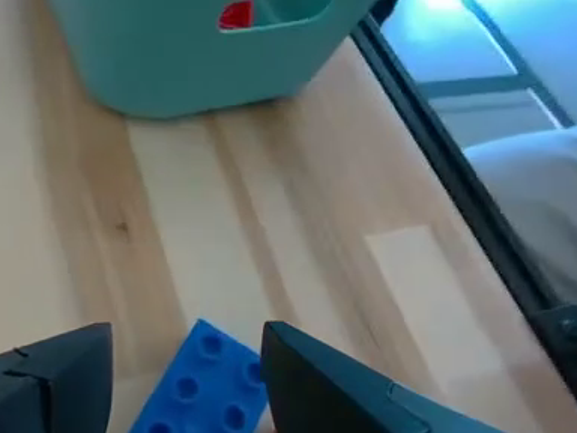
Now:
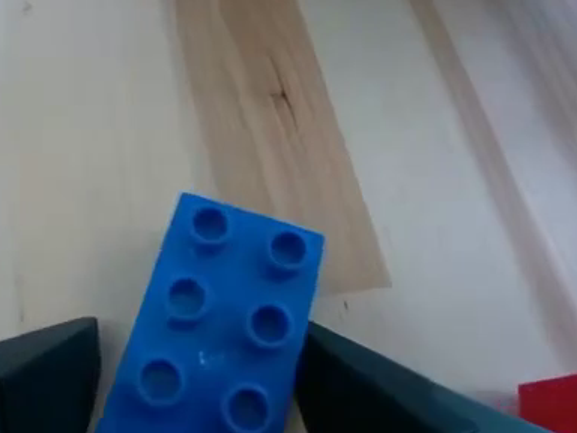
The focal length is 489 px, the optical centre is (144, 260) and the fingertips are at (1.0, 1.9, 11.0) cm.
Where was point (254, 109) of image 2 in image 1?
[103, 238]
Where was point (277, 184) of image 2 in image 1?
[119, 295]
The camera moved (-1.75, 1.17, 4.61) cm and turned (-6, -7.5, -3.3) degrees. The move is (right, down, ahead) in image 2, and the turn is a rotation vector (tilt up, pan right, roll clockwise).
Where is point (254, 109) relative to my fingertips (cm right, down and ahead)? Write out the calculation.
Match in image 1: (103, 238)
Lens distortion: small
With the camera's turn undone = (103, 238) rotated by (6, 7.5, 3.3) degrees = (170, 186)
Parallax in x = 170 - 254 = -84 px
Pixels from centre = 170 - 144 = 26 px
Depth = (focal length · move right - pixels from centre · move ahead) / parallax = (489 · (-1.75) - 26 · 4.61) / (-84) = (-855.75 - 119.86) / (-84) = -975.61 / (-84) = 11.6 cm
Right of the camera = (x - centre x) · depth / focal length = (254 - 144) · 11.6 / 489 = 2.6 cm
Down from the camera = (y - centre y) · depth / focal length = (109 - 260) · 11.6 / 489 = -3.6 cm
From the fingertips = (right, down, depth) - fingertips = (2.6, -3.6, 11.6) - (1.0, 1.9, 11.0) = (1.6, -5.5, 0.6) cm
If I closed now, would that point be between the fingertips? no
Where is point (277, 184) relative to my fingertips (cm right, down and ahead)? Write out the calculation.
Match in image 1: (119, 295)
Lens distortion: small
With the camera's turn undone = (119, 295) rotated by (6, 7.5, 3.3) degrees = (183, 244)
Parallax in x = 183 - 277 = -94 px
Pixels from centre = 183 - 144 = 39 px
Depth = (focal length · move right - pixels from centre · move ahead) / parallax = (489 · (-1.75) - 39 · 4.61) / (-94) = (-855.75 - 179.79) / (-94) = -1035.54 / (-94) = 11.0 cm
Right of the camera = (x - centre x) · depth / focal length = (277 - 144) · 11.0 / 489 = 3.0 cm
Down from the camera = (y - centre y) · depth / focal length = (184 - 260) · 11.0 / 489 = -1.7 cm
From the fingertips = (right, down, depth) - fingertips = (3.0, -1.7, 11.0) - (1.0, 1.9, 11.0) = (2.0, -3.6, 0.0) cm
If I closed now, would that point be between the fingertips? no
